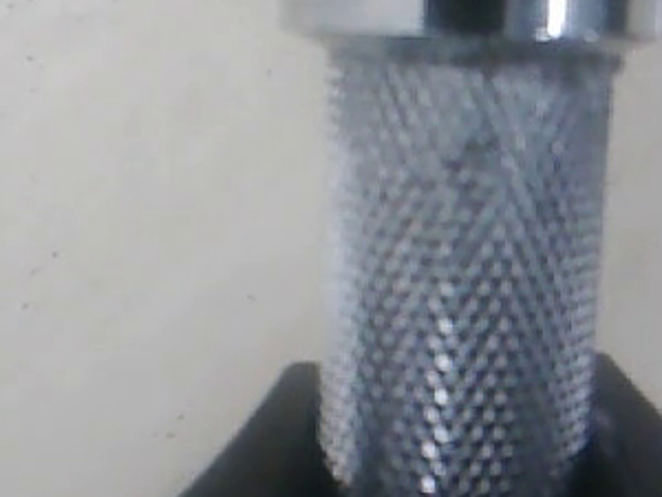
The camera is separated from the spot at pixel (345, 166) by 9 cm.
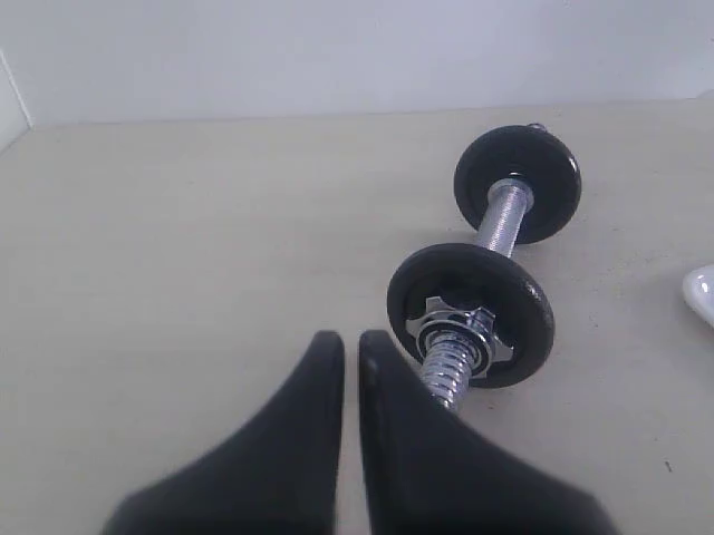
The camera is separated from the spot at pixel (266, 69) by 65 cm.
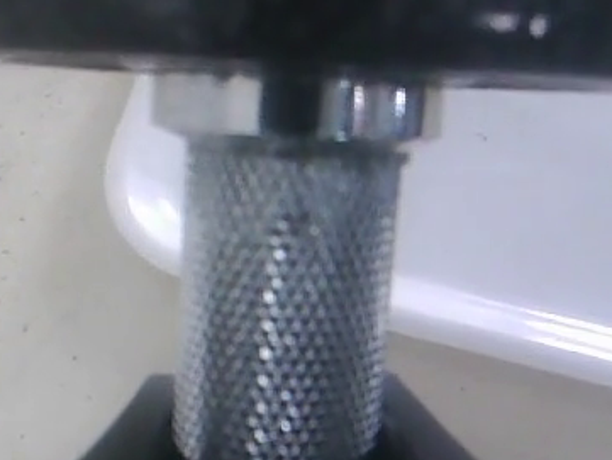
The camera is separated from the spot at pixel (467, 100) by 25 cm.
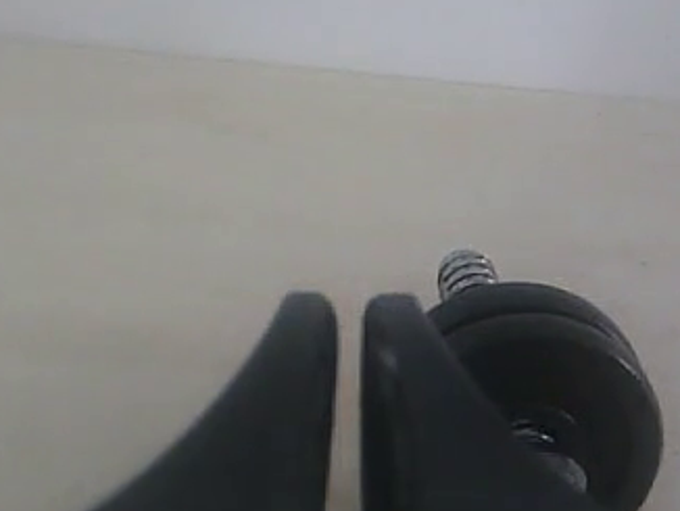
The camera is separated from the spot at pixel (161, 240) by 48 cm.
